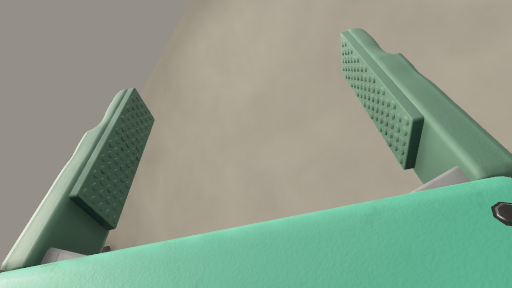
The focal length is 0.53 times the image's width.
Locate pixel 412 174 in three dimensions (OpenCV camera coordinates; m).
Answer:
(0.228, 0.044, 0.399)

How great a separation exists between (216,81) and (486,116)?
536 mm

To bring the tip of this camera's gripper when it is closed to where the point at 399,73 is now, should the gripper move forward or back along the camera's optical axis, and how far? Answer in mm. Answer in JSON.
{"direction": "back", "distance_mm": 49}

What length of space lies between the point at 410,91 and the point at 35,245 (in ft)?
0.387

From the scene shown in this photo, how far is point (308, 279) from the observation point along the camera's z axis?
0.041 m

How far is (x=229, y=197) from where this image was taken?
0.645 m

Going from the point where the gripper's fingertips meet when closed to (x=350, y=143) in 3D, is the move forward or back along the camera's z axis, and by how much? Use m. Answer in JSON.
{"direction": "forward", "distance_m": 0.319}

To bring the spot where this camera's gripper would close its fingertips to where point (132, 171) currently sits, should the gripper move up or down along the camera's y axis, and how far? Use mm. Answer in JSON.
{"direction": "down", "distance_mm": 45}

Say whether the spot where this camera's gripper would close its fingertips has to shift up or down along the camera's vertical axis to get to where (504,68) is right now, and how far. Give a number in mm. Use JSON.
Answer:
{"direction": "up", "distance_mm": 60}

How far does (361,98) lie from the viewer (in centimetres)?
12.0

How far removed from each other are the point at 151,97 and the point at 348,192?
706 millimetres

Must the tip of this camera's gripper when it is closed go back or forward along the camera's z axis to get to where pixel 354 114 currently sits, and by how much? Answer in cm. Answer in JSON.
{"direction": "forward", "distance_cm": 31.6}

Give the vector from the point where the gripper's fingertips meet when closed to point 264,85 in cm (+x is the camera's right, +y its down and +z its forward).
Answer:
(2.7, -9.2, 44.6)

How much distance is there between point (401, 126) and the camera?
0.085 metres

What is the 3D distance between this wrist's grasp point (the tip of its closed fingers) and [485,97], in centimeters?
36.6

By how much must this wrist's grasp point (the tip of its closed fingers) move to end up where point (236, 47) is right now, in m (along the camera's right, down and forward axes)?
(-0.037, -0.195, 0.507)

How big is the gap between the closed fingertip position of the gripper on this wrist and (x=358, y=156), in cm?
36.0

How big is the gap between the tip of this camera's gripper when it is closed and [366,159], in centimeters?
35.8

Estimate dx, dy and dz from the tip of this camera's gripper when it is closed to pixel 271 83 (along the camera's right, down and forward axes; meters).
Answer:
(0.041, -0.094, 0.434)

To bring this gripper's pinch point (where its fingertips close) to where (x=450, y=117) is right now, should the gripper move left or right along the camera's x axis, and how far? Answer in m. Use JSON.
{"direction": "right", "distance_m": 0.061}
